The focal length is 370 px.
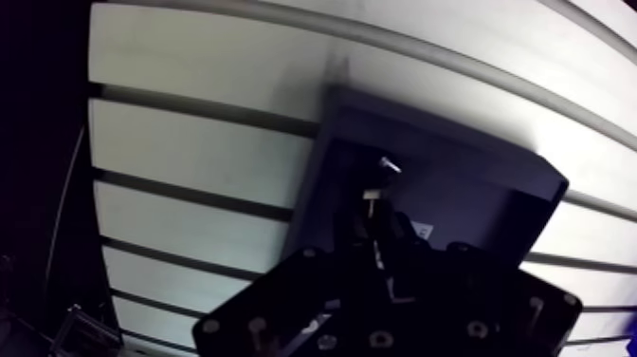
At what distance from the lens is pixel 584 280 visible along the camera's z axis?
0.224 metres

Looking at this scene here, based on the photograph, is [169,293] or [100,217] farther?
[169,293]

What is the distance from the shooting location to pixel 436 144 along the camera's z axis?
141 millimetres

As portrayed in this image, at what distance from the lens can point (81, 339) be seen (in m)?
1.686

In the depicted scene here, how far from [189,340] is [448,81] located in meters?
0.251

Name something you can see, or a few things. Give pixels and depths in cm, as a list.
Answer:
- bolt (372,197): 16.7 cm

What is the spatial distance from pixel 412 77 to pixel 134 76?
0.131m

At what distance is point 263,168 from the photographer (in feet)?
0.593

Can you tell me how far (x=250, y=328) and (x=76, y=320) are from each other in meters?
2.091

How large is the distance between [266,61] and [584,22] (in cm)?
17.1

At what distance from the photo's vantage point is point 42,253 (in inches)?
55.16

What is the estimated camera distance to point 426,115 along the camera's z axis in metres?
0.156

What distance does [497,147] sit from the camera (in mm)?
150

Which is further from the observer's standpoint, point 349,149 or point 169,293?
point 169,293

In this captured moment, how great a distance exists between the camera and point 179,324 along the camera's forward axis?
0.803 feet

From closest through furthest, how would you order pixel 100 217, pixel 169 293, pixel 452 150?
1. pixel 452 150
2. pixel 100 217
3. pixel 169 293

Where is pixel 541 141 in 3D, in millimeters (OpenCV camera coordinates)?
(131, -22, 169)

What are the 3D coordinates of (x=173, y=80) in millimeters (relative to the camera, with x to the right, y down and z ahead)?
(-61, -48, 158)
